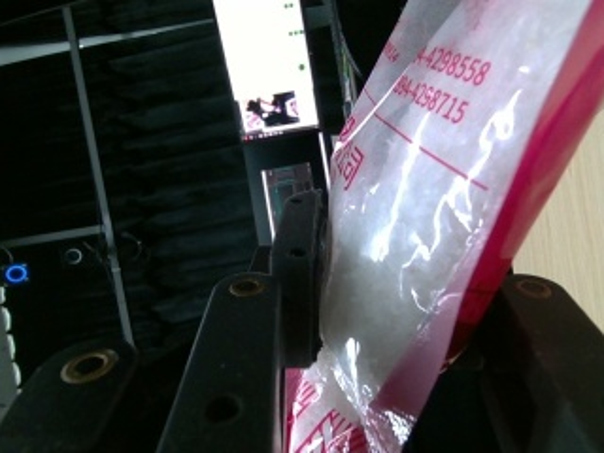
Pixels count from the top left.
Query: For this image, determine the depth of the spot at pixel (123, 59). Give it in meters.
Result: 2.488 meters
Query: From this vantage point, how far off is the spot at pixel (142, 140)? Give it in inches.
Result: 99.9 inches
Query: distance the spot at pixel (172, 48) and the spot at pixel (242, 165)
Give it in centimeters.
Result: 77.6 centimeters
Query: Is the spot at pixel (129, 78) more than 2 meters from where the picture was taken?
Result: yep
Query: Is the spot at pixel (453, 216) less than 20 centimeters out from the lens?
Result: yep
